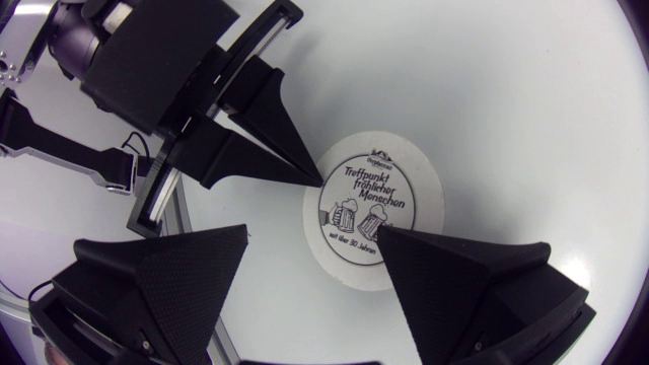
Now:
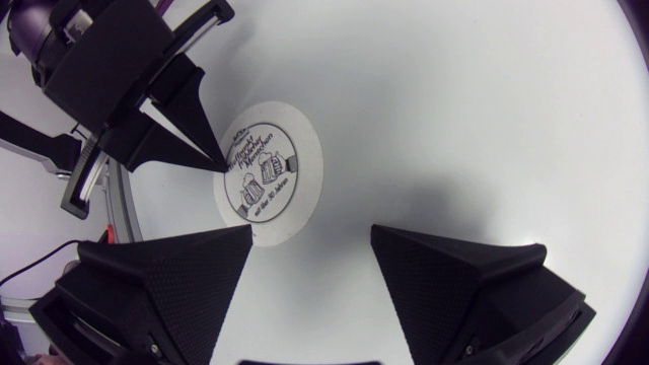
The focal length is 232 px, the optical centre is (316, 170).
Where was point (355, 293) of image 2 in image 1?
hidden
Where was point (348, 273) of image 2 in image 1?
hidden
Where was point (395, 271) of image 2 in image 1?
on the gripper
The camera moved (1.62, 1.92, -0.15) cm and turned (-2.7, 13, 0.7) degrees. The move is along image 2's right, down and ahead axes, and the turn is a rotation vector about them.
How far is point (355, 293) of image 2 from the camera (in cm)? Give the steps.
Match in image 1: hidden, so can't triangulate
Estimated depth ~ 11.8 cm
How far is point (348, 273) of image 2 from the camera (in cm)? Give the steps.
Match in image 1: hidden, so can't triangulate
Estimated depth ~ 12.1 cm
